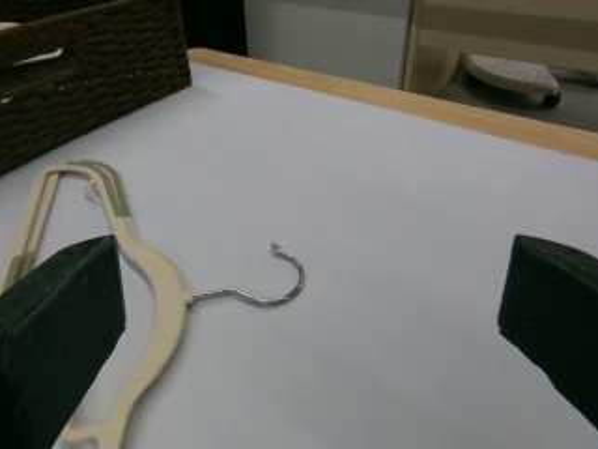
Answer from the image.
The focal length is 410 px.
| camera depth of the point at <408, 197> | 14 inches. |
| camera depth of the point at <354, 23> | 58 inches. |
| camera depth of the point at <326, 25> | 60 inches. |
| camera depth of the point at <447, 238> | 12 inches. |
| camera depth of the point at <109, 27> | 16 inches. |
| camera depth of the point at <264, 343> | 10 inches. |
